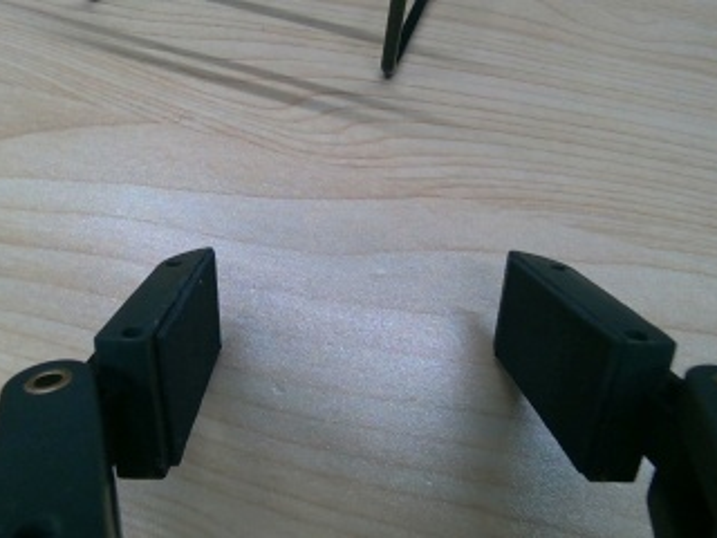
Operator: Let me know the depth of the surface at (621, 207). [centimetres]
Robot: That's 13.4 centimetres.
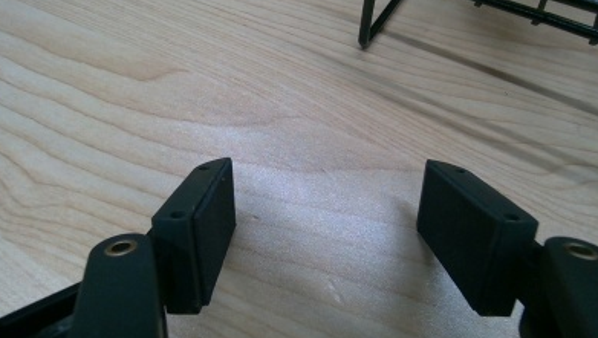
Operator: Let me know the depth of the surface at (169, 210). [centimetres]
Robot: That's 6.6 centimetres.
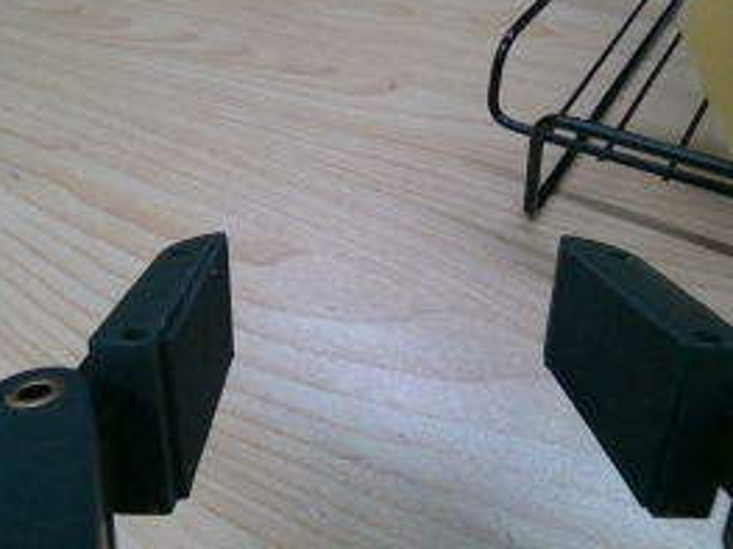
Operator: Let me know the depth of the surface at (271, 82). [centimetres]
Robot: That's 27.4 centimetres.
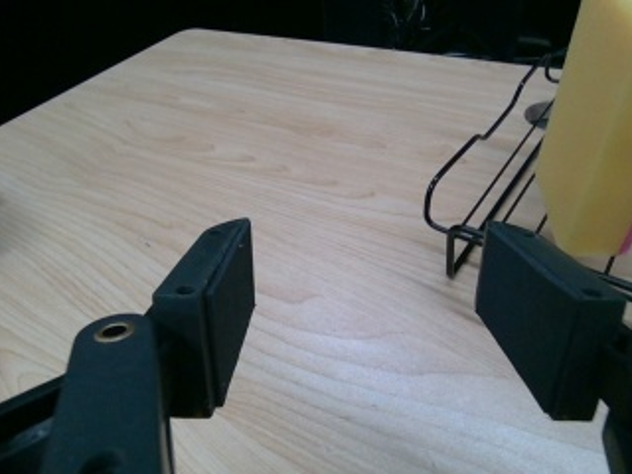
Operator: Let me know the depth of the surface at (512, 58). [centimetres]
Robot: That's 147.6 centimetres.
